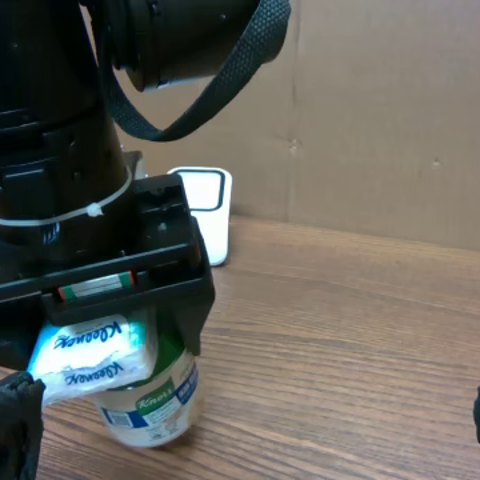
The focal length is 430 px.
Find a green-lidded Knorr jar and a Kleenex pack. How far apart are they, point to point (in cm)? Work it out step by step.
Green-lidded Knorr jar: pixel (150, 411), depth: about 23.7 cm
Kleenex pack: pixel (94, 358), depth: about 17.9 cm
Offset across the image: about 4.6 cm
Depth offset = 23.7 - 17.9 = 5.8 cm
Straight-line distance = sqrt(offset across the image^2 + depth offset^2) = sqrt(4.6^2 + 5.8^2) = 7.4 cm
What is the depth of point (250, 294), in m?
0.473
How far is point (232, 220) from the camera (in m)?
0.662
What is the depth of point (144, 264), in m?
0.176
